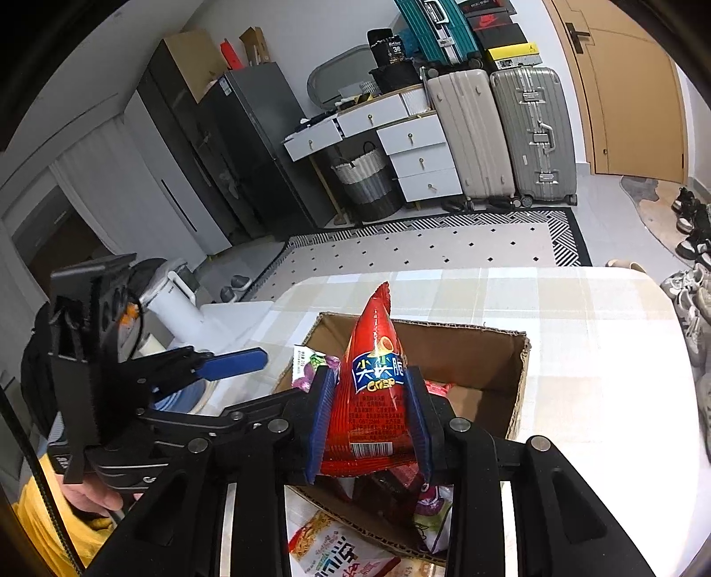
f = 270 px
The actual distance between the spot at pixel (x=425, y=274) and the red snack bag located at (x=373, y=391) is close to 371 mm.
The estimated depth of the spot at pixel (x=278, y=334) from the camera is 501 mm.
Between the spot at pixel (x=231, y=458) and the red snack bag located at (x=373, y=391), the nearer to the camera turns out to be the spot at pixel (x=231, y=458).
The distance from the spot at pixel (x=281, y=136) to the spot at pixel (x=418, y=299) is 2015 mm.
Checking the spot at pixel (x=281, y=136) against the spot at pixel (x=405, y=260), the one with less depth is the spot at pixel (x=405, y=260).
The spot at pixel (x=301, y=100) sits 1761 mm from the camera.
